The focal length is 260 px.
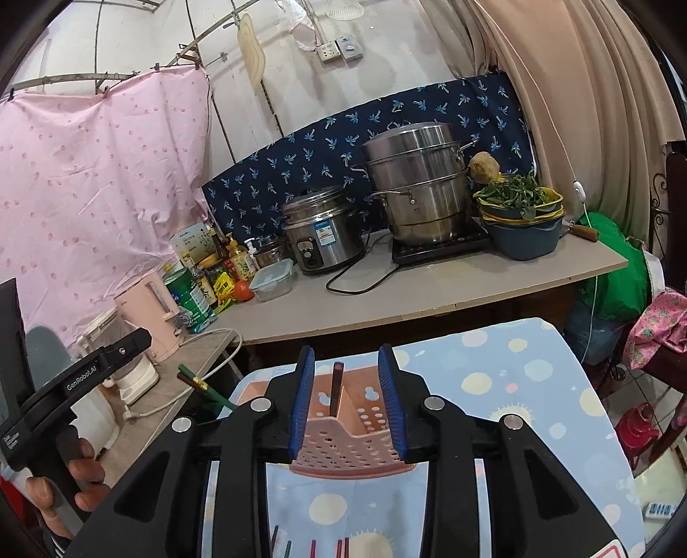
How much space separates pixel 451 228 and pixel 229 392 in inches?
32.81

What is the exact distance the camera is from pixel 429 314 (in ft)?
1.734

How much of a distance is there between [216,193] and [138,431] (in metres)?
1.090

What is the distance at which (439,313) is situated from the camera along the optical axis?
20.58 inches

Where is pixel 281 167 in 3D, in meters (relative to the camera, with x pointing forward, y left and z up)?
(1.014, 0.268, 0.509)

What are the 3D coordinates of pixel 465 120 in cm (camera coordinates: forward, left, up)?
(78.8, -45.7, 63.7)

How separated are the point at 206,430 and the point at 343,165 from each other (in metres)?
1.043

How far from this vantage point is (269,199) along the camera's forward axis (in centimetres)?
110.9

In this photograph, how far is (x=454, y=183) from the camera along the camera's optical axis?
611 millimetres

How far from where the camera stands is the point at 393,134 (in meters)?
0.577

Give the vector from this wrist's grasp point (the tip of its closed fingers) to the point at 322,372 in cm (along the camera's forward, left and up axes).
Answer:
(38.6, 4.7, -13.2)

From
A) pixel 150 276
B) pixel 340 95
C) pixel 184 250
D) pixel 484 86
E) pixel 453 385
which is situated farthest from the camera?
pixel 184 250

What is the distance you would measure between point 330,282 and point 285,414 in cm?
73.3

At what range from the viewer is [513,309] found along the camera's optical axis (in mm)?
616

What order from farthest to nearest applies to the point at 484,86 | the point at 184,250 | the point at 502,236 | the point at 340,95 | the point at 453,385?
1. the point at 184,250
2. the point at 340,95
3. the point at 484,86
4. the point at 502,236
5. the point at 453,385

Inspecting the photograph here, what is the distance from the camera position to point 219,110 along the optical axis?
3.301 feet

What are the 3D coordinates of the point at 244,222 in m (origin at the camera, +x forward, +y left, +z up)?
(1.202, 0.490, 0.318)

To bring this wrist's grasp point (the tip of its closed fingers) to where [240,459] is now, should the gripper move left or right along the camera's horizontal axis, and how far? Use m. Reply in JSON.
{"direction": "left", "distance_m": 0.028}

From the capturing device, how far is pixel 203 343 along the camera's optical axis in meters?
0.659

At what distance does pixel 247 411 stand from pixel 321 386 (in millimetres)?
238

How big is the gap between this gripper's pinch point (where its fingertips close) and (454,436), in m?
0.074

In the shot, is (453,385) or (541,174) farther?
(541,174)

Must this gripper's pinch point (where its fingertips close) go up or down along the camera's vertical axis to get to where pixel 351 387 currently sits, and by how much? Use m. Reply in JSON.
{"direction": "down", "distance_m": 0.076}

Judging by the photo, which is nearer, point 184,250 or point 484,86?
point 484,86

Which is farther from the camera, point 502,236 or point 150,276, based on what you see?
point 150,276

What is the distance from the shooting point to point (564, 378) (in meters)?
0.276

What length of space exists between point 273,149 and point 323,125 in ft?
0.775
